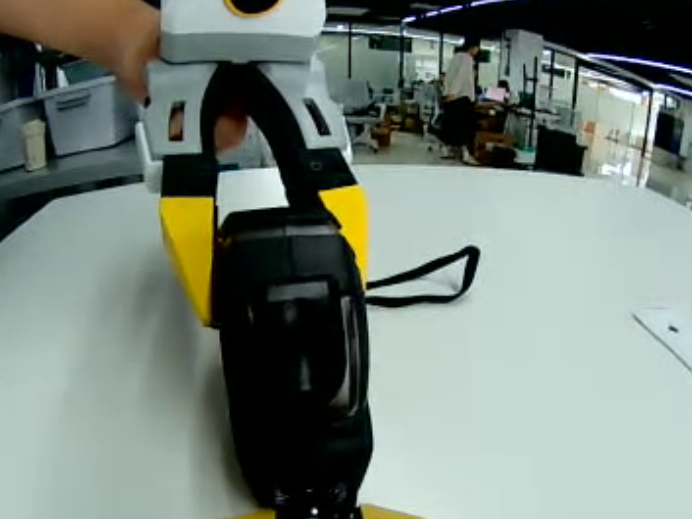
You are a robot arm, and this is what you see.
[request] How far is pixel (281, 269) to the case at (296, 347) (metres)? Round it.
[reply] 0.02
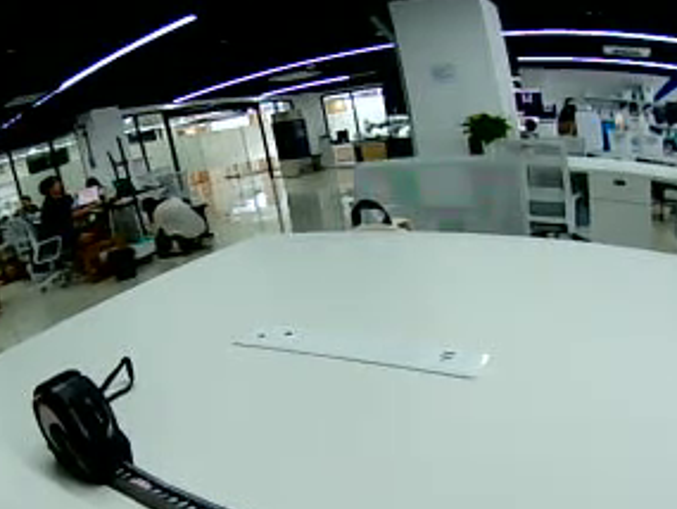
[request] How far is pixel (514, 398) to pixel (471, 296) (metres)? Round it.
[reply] 0.27
